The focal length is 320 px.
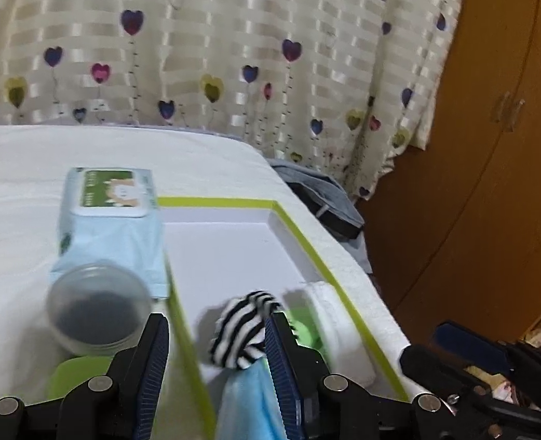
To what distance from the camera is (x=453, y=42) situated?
79.9cm

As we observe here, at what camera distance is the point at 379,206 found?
1.13 metres

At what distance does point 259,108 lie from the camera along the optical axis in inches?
33.26

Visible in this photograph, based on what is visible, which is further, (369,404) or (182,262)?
(182,262)

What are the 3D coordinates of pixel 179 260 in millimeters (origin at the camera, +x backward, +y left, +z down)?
(-301, 88, 39)

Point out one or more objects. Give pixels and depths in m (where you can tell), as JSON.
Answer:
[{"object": "bench", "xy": [8, 177], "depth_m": 0.311}, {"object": "wipes pack", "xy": [110, 219], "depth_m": 0.222}, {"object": "green lid", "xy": [76, 375]}, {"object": "blue mask", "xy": [255, 422], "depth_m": 0.149}, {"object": "striped sock", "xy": [245, 333], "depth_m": 0.193}, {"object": "clear tub", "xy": [97, 306]}]

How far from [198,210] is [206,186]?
0.326 feet

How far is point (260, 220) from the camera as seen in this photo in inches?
15.73

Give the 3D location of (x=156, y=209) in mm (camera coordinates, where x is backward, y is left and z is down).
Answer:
(-257, 95, -9)

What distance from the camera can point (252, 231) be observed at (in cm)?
38.2

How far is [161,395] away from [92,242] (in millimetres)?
122

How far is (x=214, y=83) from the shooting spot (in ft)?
2.45

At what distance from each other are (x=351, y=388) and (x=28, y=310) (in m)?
0.25

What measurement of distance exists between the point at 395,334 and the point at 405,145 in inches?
32.64

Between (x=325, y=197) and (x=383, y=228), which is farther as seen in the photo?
(x=383, y=228)

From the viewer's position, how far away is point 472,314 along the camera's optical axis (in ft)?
2.66

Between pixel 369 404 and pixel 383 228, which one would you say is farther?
pixel 383 228

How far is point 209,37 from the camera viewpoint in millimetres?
669
